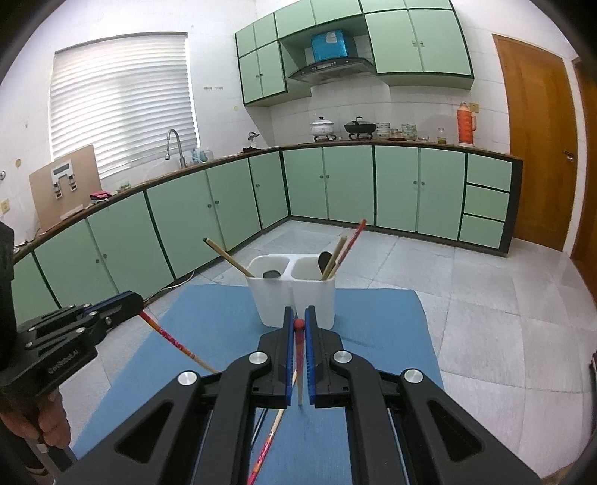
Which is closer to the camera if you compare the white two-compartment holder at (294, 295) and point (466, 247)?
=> Should be the white two-compartment holder at (294, 295).
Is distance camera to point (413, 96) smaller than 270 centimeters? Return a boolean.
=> true
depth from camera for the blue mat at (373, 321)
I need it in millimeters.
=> That's 409 millimeters.
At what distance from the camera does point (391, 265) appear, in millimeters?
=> Roughly 1460 millimeters from the viewpoint.
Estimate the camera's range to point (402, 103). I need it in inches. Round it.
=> 66 inches or so.
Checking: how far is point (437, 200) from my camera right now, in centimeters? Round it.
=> 148 centimeters or so.
